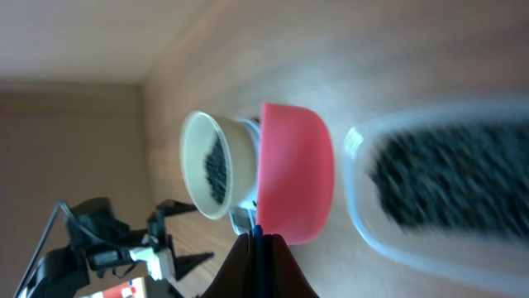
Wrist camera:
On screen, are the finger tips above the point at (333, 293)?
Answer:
Yes.
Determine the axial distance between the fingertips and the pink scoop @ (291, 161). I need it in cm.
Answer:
Estimated 3.7 cm.
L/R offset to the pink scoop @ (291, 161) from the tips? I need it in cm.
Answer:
Maybe 1.3 cm right.
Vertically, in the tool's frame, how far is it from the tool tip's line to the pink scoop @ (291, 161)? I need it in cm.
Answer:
Moving 1.5 cm up aligns it.
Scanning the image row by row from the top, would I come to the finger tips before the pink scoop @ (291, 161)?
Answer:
No.
